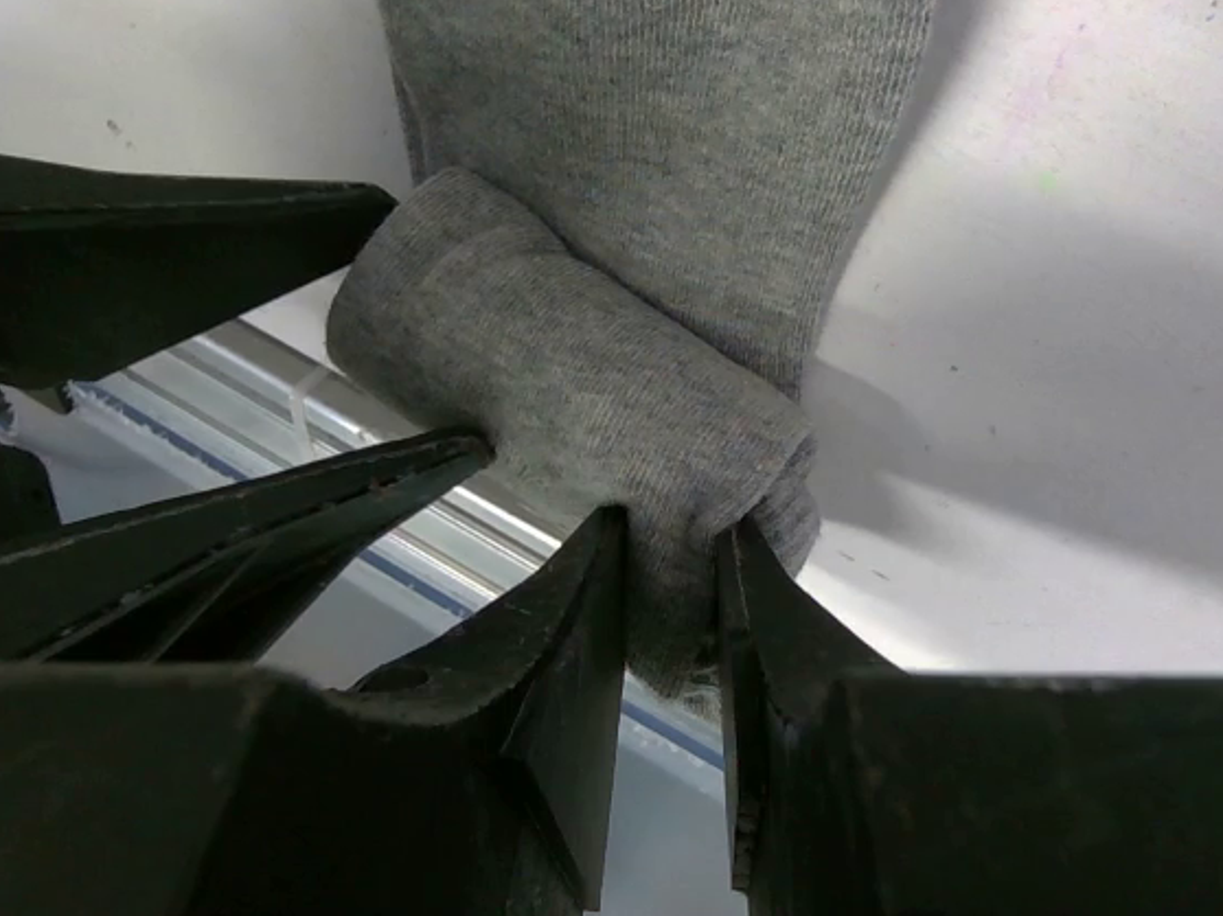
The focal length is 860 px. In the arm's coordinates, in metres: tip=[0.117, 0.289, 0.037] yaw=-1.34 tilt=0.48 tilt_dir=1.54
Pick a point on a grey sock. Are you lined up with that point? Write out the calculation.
Grey sock: pixel (652, 82)
Going straight down, the gripper lands at: (744, 420)
Error right in the image ≈ -0.012 m
Error up in the image ≈ 0.068 m
Image right, in the arm's axes = (cos(yaw), sin(yaw)) = (cos(-1.34), sin(-1.34)) = (0.229, -0.973)
Image up, in the arm's axes = (-sin(yaw), cos(yaw)) = (0.973, 0.229)
Move = error right * image right + error up * image up = -0.012 * (0.229, -0.973) + 0.068 * (0.973, 0.229) = (0.063, 0.027) m
Goal = tip + move = (0.117, 0.289) + (0.063, 0.027) = (0.180, 0.316) m
Distance to move = sqrt(0.063^2 + 0.027^2) = 0.069 m
Lined up (within 0.02 m)? 0.069 >= 0.02, so no
